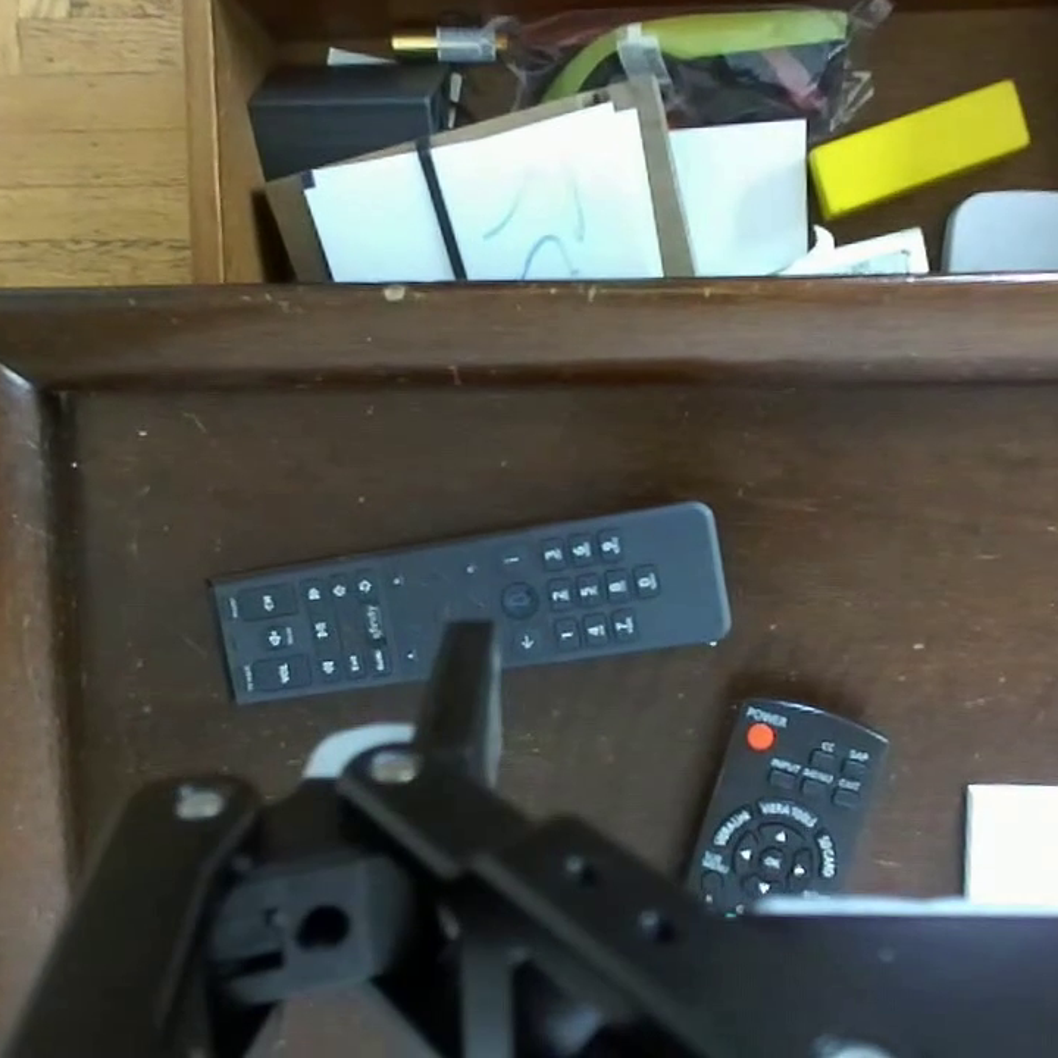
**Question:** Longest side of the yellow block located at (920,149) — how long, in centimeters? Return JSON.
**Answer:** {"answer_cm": 8}

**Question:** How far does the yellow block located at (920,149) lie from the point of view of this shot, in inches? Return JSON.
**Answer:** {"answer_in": 17}

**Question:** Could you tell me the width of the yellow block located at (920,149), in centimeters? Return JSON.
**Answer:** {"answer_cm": 3}

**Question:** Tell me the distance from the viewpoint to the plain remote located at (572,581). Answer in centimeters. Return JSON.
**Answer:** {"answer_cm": 35}

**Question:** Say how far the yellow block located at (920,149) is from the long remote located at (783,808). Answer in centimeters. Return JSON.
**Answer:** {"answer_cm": 27}

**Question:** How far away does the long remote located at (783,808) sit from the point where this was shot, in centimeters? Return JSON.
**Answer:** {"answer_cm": 35}

